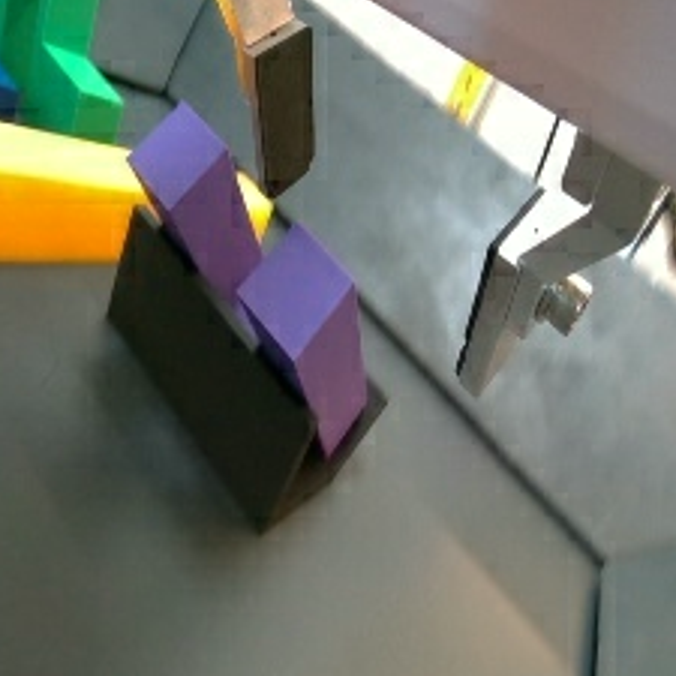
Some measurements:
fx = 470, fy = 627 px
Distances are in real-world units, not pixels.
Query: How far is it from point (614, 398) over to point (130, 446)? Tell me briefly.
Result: 37 cm
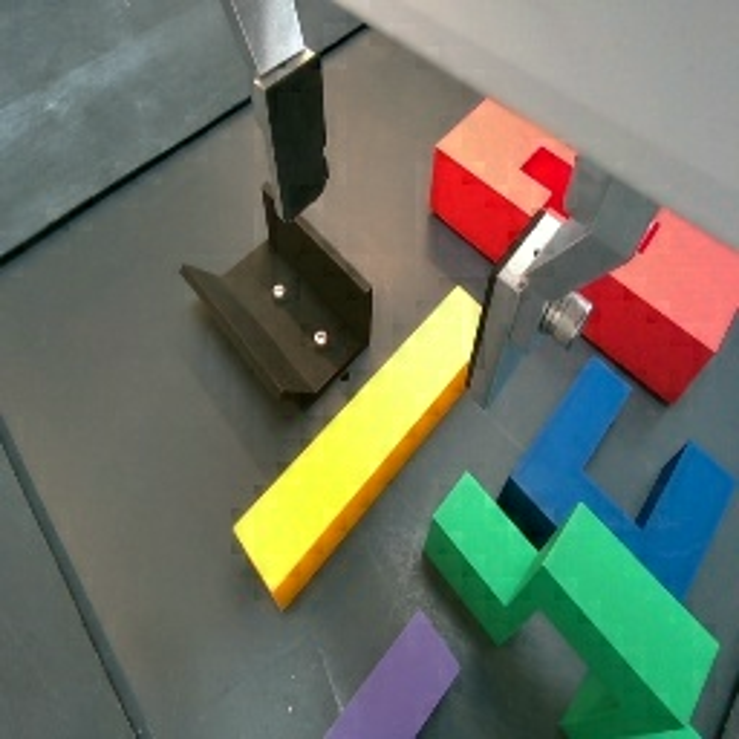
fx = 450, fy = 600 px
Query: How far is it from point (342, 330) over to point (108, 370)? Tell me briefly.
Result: 18 cm
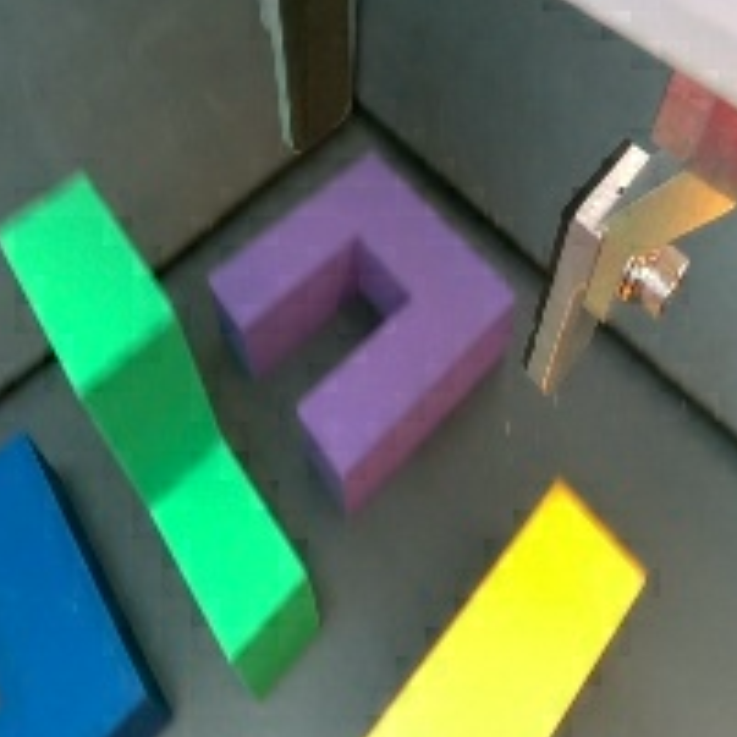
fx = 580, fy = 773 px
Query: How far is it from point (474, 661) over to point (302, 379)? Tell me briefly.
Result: 13 cm
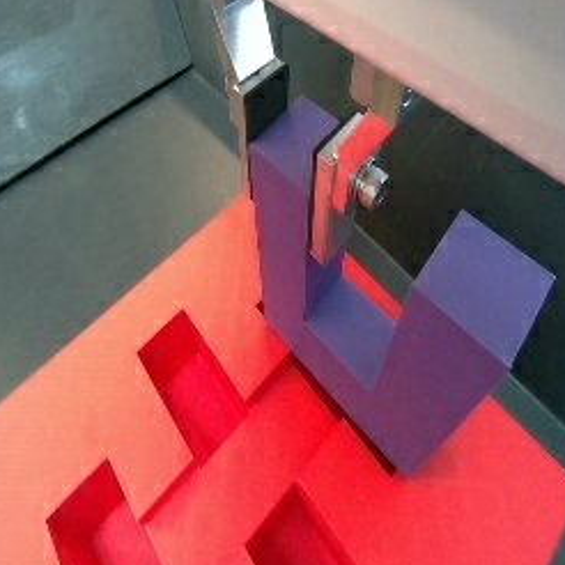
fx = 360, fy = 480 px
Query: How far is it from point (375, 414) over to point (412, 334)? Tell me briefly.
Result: 6 cm
